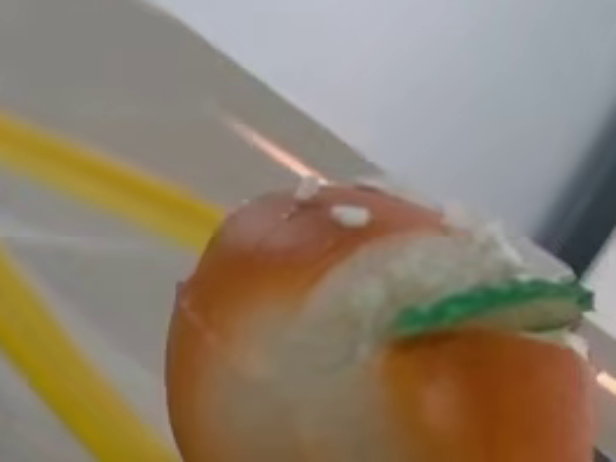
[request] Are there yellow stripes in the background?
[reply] Yes, there are.
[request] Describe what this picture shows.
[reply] A close-up of a shiny orange-brown bun-like object with a pale filling and a green-edged slice, in front of a grey background with yellow stripes.
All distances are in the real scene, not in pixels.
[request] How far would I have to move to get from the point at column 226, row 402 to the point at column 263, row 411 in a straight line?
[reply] about 0.003 metres
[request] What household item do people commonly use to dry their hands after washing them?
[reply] A towel
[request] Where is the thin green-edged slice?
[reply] The green-edged slice is tucked in the opening of the orange-brown bun-like object.
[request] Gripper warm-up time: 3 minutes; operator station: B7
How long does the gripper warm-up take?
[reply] 3 minutes
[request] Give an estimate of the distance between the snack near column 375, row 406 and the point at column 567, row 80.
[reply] about 0.852 metres
